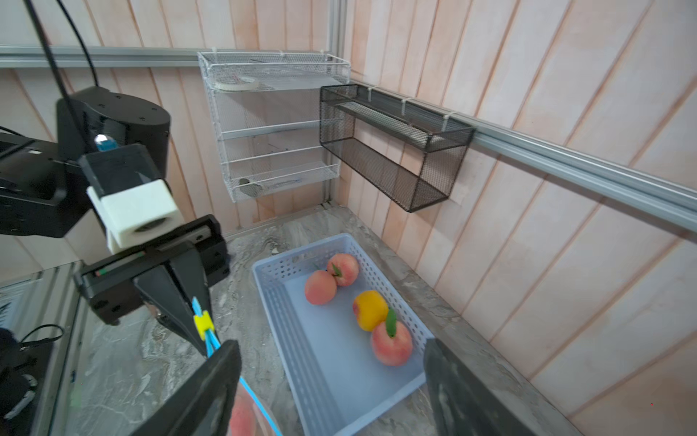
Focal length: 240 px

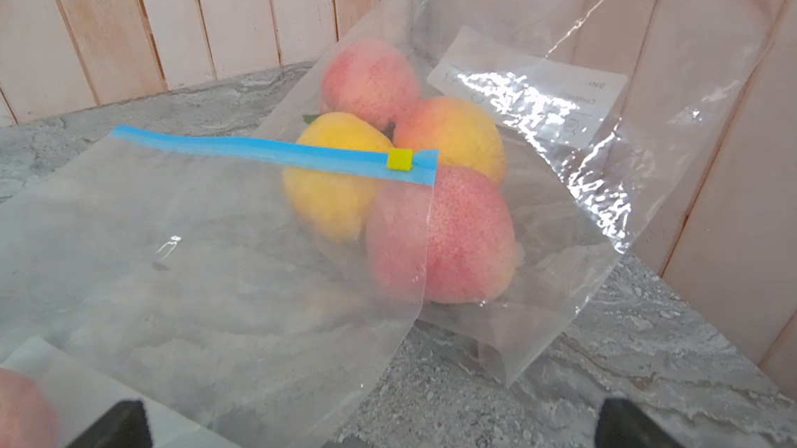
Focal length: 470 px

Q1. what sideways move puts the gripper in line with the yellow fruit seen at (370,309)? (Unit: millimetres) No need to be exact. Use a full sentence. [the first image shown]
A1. To line the gripper up with the yellow fruit seen at (370,309), it needs to move 70mm right.

